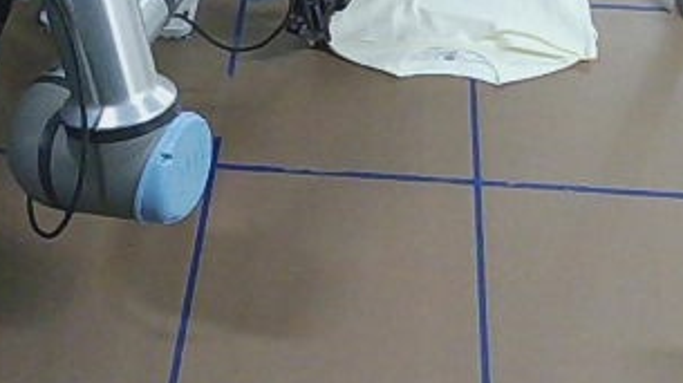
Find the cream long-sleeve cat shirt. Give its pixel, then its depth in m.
(489, 10), 1.442 m
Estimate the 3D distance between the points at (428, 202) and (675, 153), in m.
0.393
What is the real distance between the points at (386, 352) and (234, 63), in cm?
56.5
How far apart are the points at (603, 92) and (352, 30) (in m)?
0.428
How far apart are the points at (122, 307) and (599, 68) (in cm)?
85.0
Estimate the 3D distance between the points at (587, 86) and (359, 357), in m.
0.614
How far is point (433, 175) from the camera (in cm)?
124.0
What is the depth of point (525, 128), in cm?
129.4
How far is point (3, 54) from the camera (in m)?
1.381
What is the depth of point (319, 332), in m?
1.091
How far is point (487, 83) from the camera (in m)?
1.349
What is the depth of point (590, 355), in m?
1.077
